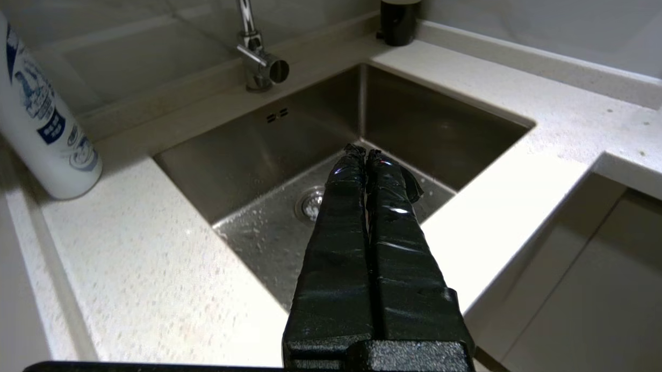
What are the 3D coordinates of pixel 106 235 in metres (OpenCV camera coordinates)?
(-0.279, 0.061, 0.428)

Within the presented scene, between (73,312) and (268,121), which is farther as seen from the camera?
(268,121)

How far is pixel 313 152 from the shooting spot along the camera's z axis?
0.817 metres

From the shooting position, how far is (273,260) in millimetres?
642

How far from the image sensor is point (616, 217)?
21.92 inches

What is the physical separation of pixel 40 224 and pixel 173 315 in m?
0.241

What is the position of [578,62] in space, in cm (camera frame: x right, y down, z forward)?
(45.3, -22.6, 63.7)

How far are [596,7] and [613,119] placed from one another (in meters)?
0.194

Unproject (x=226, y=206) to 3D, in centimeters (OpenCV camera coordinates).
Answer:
(-21.2, 4.3, 71.1)

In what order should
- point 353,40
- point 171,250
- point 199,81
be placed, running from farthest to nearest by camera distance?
point 353,40 → point 199,81 → point 171,250

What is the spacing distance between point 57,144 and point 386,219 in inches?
19.79

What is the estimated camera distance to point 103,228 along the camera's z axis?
17.17 inches

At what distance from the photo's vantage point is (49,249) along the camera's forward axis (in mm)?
399

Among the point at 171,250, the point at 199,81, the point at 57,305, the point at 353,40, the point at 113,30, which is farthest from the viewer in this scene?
the point at 353,40

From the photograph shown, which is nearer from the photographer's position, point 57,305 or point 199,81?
point 57,305

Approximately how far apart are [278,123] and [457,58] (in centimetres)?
41.4

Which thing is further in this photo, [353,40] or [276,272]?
[353,40]

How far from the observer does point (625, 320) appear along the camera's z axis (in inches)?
24.96

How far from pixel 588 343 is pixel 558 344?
0.078 m

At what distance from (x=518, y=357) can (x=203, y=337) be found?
2.987ft

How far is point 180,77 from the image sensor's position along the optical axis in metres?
0.650

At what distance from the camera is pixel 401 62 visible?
76.4cm

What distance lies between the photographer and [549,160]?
498 mm
